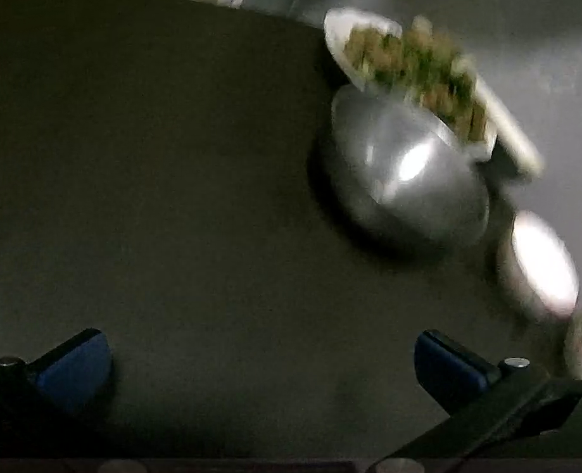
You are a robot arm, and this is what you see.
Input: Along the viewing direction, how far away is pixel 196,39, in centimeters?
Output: 33.5 centimeters
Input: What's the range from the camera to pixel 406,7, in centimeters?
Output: 52.4 centimeters
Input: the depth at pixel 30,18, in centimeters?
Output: 26.5 centimeters
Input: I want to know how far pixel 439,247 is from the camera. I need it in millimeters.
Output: 275 millimeters
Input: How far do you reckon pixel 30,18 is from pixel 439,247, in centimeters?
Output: 31.0 centimeters
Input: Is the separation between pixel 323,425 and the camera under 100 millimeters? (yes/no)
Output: no
